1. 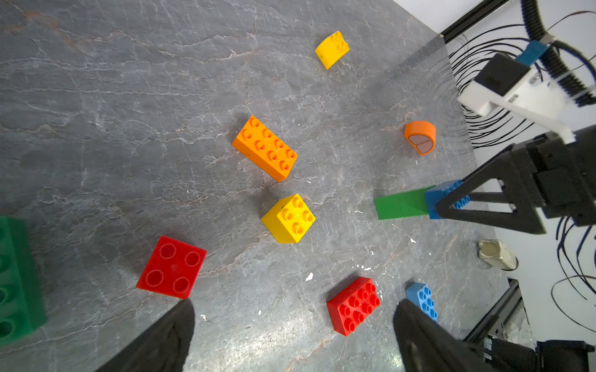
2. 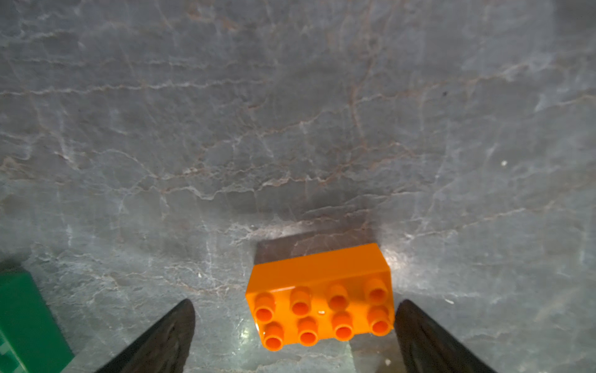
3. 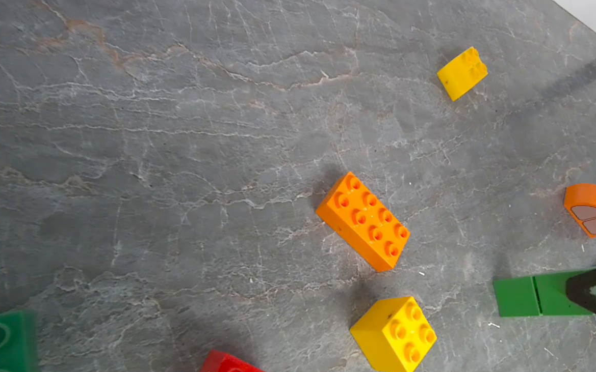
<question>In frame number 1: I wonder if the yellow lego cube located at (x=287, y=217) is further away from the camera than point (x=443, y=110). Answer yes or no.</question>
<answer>No</answer>
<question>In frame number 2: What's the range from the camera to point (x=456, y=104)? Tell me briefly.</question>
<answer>Roughly 8.3 cm from the viewpoint.</answer>
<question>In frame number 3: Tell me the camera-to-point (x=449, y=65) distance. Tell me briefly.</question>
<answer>The depth is 32.7 cm.</answer>
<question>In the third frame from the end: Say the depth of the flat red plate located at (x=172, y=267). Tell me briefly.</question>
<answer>It's roughly 13.5 cm from the lens.</answer>
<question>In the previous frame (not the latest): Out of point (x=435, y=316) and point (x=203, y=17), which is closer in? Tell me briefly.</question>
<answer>Looks like point (x=203, y=17).</answer>
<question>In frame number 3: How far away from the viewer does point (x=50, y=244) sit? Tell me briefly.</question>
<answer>I'd say 17.7 cm.</answer>
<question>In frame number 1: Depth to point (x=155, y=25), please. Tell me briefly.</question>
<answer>The camera is 19.6 cm from point (x=155, y=25).</answer>
